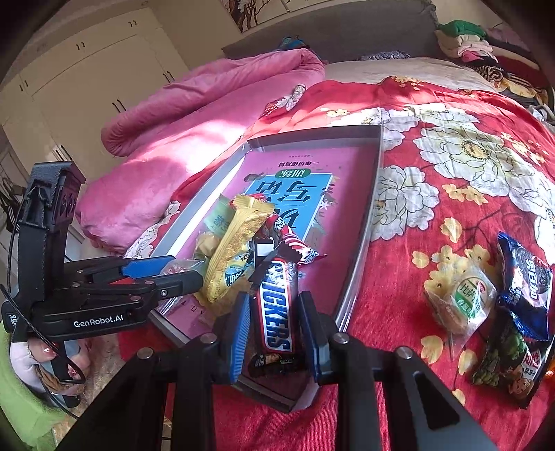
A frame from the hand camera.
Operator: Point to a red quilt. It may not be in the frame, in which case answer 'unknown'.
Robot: (433, 173)
